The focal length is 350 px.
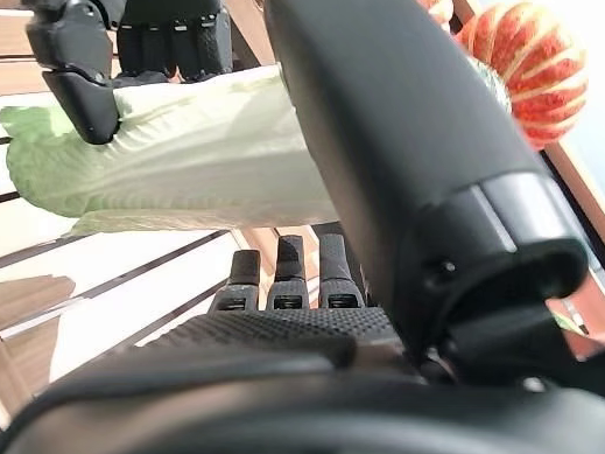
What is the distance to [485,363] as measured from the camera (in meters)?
0.055

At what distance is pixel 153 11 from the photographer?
225 millimetres

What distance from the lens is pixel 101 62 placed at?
167 mm

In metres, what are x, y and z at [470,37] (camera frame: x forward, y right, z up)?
(0.428, 0.212, 0.239)

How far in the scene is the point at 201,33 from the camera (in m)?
0.236

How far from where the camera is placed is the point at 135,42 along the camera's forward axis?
0.796ft

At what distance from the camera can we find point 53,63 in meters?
0.154

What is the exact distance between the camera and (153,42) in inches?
9.50

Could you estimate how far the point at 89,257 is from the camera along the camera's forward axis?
1.290ft

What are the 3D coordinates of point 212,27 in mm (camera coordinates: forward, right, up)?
(235, -60, 133)

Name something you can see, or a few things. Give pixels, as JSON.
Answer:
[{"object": "cabbage", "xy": [189, 172]}]
